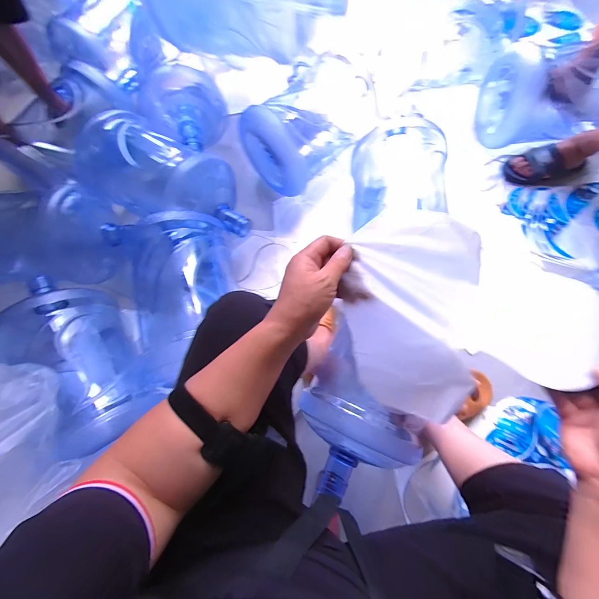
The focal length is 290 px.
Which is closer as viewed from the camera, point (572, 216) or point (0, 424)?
point (0, 424)

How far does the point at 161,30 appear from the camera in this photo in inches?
30.06

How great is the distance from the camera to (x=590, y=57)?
89.9 cm

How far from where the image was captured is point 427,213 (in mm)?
319

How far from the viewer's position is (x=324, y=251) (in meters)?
0.32

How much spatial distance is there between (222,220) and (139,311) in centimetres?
32.7

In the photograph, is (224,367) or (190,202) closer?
(224,367)

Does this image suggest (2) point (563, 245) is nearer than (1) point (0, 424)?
No

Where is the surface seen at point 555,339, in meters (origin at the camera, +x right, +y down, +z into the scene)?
(0.265, 0.041, 0.298)

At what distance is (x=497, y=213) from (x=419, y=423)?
0.74m

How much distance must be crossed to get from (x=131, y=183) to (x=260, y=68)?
28.26 inches

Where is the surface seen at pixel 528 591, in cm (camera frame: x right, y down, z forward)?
(19.9, 25.3, 24.9)

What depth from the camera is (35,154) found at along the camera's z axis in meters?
0.84

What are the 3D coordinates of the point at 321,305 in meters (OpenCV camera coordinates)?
(0.021, 0.006, 0.285)

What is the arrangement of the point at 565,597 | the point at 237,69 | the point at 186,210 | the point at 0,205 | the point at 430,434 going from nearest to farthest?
1. the point at 565,597
2. the point at 430,434
3. the point at 186,210
4. the point at 0,205
5. the point at 237,69

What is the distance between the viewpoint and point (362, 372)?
0.37 metres

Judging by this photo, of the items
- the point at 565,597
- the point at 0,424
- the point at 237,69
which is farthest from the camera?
the point at 237,69

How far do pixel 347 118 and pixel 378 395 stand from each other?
95.2 centimetres

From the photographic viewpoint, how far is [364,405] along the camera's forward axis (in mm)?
718

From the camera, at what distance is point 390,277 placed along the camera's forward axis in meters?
0.32

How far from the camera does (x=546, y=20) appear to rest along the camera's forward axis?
3.705ft

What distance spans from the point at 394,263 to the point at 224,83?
1180 millimetres

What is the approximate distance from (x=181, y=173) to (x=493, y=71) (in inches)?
38.80
